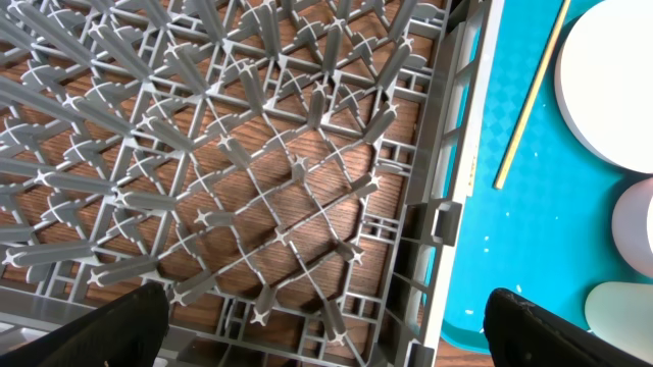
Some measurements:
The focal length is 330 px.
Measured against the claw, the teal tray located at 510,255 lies right.
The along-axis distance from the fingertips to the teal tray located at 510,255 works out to 19 cm.
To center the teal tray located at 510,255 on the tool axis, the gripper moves 18 cm to the right and 13 cm down.
